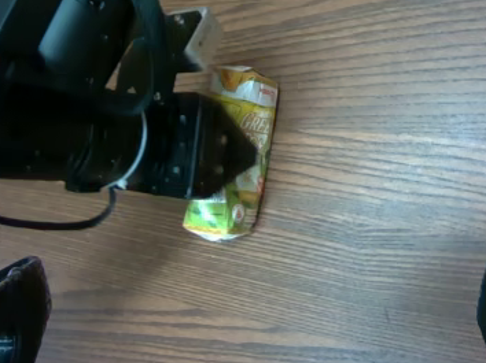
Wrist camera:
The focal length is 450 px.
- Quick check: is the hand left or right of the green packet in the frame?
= right
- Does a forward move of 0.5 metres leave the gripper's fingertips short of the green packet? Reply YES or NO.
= NO
